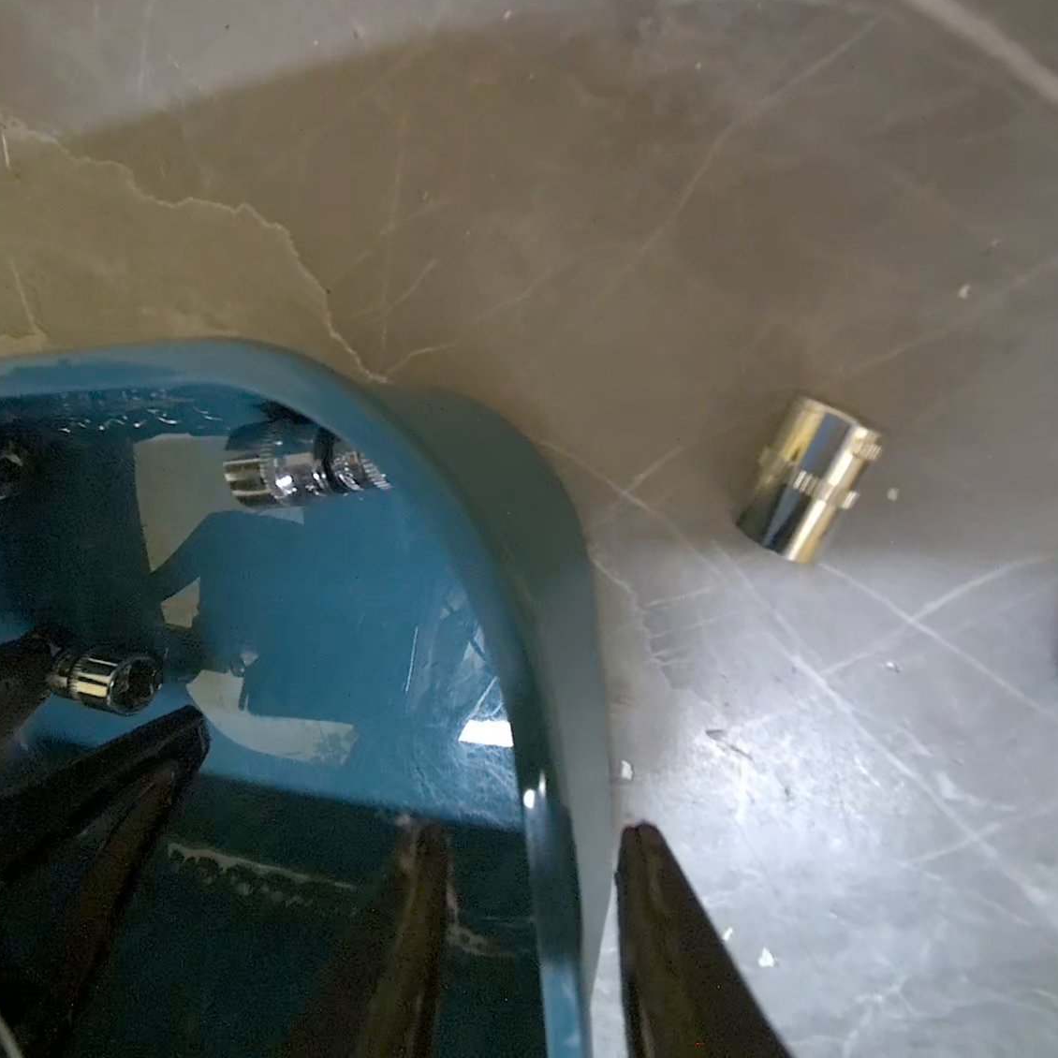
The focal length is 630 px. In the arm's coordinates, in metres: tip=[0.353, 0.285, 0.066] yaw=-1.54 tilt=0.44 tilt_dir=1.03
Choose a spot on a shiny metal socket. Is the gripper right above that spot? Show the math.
Shiny metal socket: pixel (821, 451)
Where the gripper would land: (608, 674)
Offset right in the image ≈ 0.038 m
Offset up in the image ≈ 0.055 m
Image right, in the arm's axes = (cos(yaw), sin(yaw)) = (cos(-1.54), sin(-1.54)) = (0.031, -1.000)
Image up, in the arm's axes = (-sin(yaw), cos(yaw)) = (1.000, 0.031)
Move = offset right × image right + offset up × image up = 0.038 × (0.031, -1.000) + 0.055 × (1.000, 0.031) = (0.056, -0.036) m
Goal = tip + move = (0.353, 0.285) + (0.056, -0.036) = (0.409, 0.249) m
Distance to move = √(0.056² + (-0.036)²) = 0.067 m
Lined up (within 0.02 m)? 0.067 ≥ 0.02, so no
